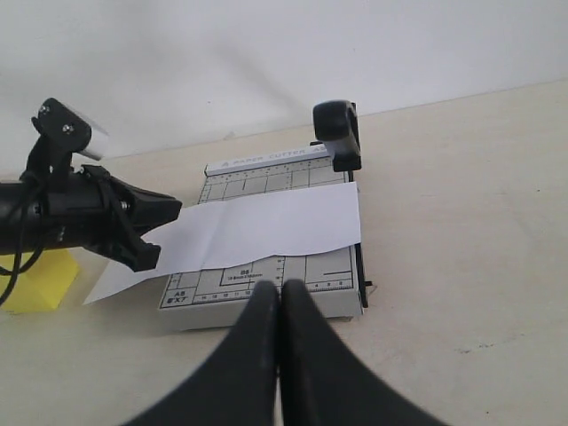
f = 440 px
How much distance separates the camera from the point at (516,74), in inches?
23.4 inches
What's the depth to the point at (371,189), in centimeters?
51.1 centimeters
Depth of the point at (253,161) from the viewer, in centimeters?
53.7 centimeters
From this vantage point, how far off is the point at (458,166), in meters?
0.504 meters
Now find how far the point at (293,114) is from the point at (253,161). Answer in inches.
6.3 inches
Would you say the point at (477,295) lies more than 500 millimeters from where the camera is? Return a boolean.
False
